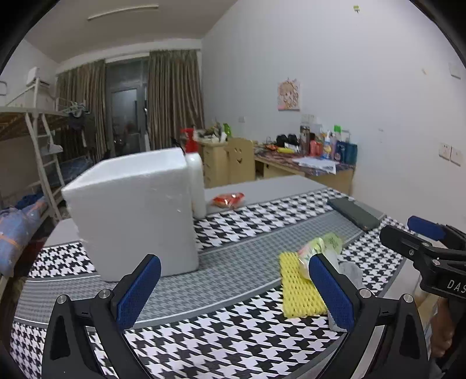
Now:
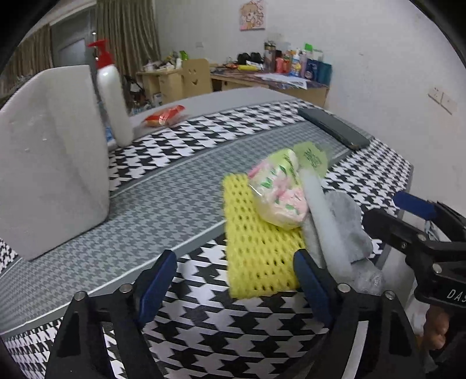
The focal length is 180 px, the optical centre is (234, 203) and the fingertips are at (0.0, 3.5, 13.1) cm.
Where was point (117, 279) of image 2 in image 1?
[213, 304]
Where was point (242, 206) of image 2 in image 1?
[291, 270]
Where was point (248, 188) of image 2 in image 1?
[294, 260]
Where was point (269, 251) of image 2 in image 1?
[306, 294]
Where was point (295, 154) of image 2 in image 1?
[323, 240]
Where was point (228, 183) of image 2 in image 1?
[283, 257]
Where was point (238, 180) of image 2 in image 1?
[289, 255]
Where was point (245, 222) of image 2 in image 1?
[293, 278]
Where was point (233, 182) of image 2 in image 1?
[285, 256]
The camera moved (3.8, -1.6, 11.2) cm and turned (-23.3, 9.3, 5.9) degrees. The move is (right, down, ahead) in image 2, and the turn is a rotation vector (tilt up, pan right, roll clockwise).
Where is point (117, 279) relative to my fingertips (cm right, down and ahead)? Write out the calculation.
In image 1: (213, 304)
Lens distortion: too large to triangulate
Depth by eye ≈ 11.3 cm
Right of the camera ≈ -9.4 cm
Down from the camera ≈ 6.1 cm
Offset = (right, down, depth) - fingertips = (-9.4, 6.1, 11.3) - (0.0, 3.5, 13.1) = (-9.4, 2.6, -1.8) cm
If I closed now, would that point be between the fingertips? no
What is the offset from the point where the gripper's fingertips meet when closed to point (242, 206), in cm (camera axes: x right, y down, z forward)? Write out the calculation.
In image 1: (291, 270)
Lens distortion: too large to triangulate
Depth by eye ≈ 14.5 cm
Right of the camera = (x - centre x) × depth / focal length = (242 - 234) × 14.5 / 180 = 0.6 cm
Down from the camera = (y - centre y) × depth / focal length = (206 - 203) × 14.5 / 180 = 0.2 cm
Offset = (right, down, depth) - fingertips = (0.6, 0.2, 14.5) - (0.0, 3.5, 13.1) = (0.6, -3.3, 1.4) cm
If I closed now, would that point be between the fingertips? no
